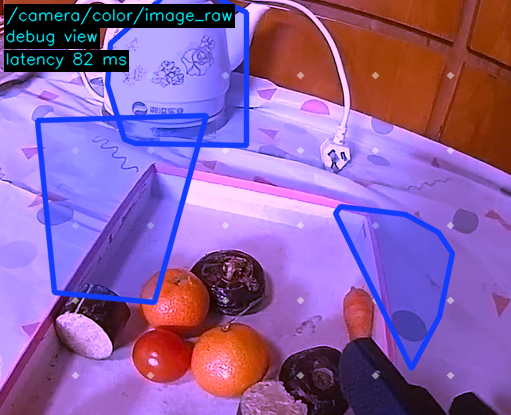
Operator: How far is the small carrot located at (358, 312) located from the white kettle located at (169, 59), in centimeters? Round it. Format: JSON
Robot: {"estimate_cm": 30}
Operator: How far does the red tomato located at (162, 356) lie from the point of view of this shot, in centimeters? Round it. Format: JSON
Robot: {"estimate_cm": 20}
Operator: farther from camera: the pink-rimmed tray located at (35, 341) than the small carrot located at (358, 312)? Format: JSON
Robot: {"estimate": false}
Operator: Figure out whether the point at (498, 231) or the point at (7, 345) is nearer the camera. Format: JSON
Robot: {"estimate": "point at (7, 345)"}
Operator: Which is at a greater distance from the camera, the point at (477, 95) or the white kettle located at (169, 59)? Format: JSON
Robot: {"estimate": "point at (477, 95)"}
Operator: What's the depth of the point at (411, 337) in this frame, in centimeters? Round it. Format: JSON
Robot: {"estimate_cm": 28}
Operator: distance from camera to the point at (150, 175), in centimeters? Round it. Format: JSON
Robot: {"estimate_cm": 34}
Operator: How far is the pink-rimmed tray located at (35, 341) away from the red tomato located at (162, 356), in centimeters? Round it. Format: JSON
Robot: {"estimate_cm": 6}
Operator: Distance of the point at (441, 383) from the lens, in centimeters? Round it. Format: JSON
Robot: {"estimate_cm": 25}
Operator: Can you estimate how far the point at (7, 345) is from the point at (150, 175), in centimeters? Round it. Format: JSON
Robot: {"estimate_cm": 18}
